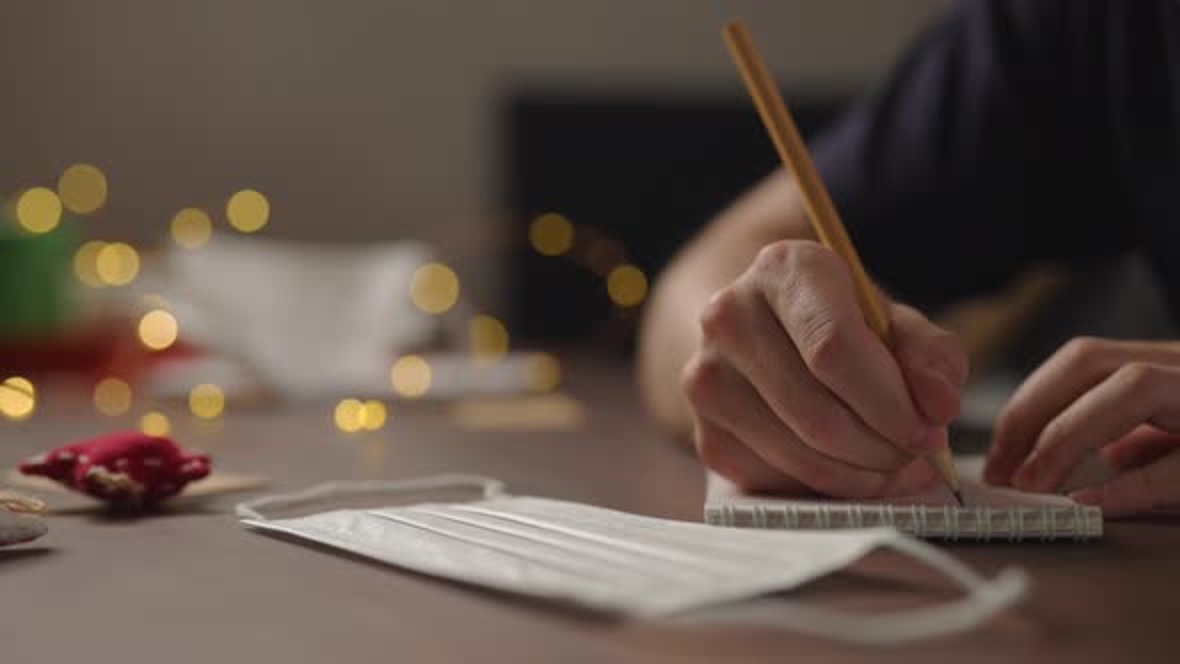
The yellow wooden pencil located at x=815, y=197 is how far from the camera in mm?

677 mm

The yellow wooden pencil located at x=815, y=197 — how wide is it in reality in mm?

7 mm

Need to know how long the yellow wooden pencil located at x=815, y=197 is before moving on. (Unit: mm)

168 mm

